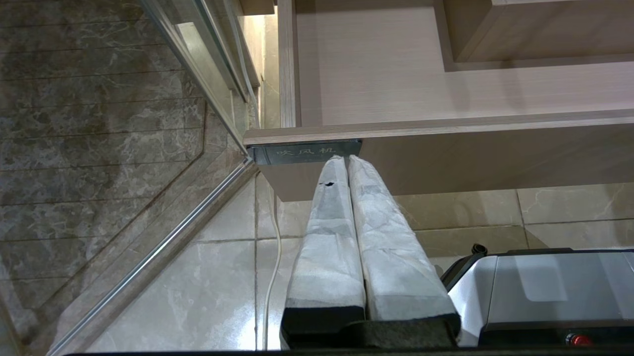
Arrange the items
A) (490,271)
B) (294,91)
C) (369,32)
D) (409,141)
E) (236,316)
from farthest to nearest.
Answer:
(236,316) > (369,32) > (490,271) > (294,91) > (409,141)

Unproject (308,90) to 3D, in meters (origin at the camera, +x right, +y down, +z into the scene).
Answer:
(-0.013, -0.129, 0.473)

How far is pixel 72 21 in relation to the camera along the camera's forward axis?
2.543 feet

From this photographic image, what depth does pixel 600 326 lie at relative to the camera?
40.4 centimetres

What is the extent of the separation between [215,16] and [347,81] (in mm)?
219

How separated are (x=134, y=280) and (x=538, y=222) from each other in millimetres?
819

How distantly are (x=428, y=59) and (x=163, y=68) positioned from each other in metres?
0.585

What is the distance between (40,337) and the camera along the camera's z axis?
1.919 feet

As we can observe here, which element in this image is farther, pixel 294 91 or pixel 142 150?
pixel 142 150

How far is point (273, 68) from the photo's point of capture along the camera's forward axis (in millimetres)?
748

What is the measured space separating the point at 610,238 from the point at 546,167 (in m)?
0.502

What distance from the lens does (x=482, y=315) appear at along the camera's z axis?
403 millimetres

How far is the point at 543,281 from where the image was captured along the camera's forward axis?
42.0 cm

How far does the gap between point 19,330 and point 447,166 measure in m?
0.788

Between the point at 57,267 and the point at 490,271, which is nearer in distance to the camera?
the point at 490,271

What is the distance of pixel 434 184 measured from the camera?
37.3cm

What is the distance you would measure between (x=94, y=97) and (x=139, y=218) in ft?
1.008

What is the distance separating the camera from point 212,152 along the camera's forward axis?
0.682 meters

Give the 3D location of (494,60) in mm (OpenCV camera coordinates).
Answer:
(266, -176, 483)

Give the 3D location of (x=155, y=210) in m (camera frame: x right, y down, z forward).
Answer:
(-0.325, 0.064, 0.646)

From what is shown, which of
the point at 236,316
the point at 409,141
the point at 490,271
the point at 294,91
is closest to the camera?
the point at 409,141

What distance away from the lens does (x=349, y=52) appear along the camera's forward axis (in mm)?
487

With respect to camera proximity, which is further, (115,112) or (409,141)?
(115,112)
